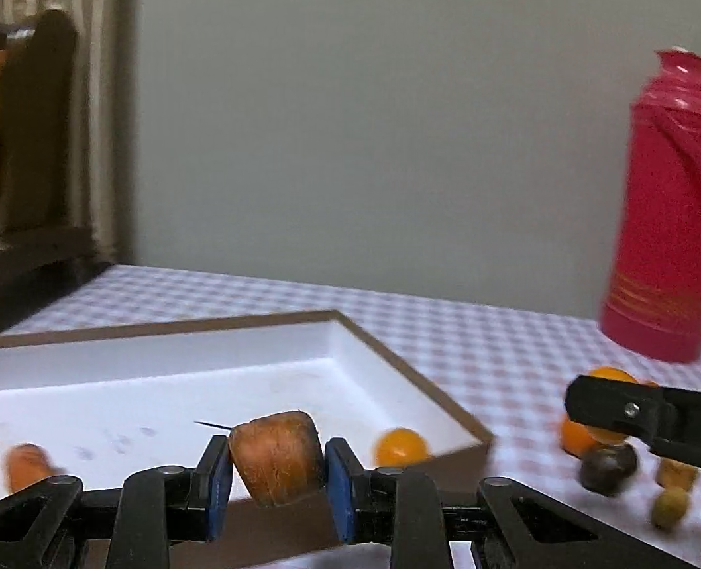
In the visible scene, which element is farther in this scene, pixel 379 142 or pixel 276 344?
pixel 379 142

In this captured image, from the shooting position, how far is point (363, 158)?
0.651 m

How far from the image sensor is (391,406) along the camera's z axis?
0.340 metres

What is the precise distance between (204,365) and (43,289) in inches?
13.80

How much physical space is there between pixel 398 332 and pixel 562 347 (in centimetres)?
19.0

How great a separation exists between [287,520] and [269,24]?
63.7 centimetres

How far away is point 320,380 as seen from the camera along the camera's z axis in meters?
0.392

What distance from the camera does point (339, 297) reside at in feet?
2.034

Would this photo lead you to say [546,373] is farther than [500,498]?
Yes

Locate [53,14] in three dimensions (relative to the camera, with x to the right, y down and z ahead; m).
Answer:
(-0.399, -0.400, 0.535)

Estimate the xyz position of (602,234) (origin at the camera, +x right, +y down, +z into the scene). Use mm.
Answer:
(352, -74, 624)

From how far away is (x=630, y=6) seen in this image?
539mm

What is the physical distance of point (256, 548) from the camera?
0.653 feet

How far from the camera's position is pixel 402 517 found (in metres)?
0.082

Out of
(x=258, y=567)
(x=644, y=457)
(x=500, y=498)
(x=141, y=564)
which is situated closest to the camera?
(x=141, y=564)

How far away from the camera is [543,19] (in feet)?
1.863

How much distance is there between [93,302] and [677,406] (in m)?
0.571

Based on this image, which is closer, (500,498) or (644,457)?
(500,498)

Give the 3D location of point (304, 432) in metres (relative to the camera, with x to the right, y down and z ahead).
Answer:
(-0.013, 0.043, 0.140)

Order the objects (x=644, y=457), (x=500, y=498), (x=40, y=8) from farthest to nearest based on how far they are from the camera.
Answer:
(x=40, y=8) > (x=644, y=457) > (x=500, y=498)

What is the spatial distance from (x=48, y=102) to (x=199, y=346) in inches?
19.11

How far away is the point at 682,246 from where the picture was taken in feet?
1.556

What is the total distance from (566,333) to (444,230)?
0.210 metres
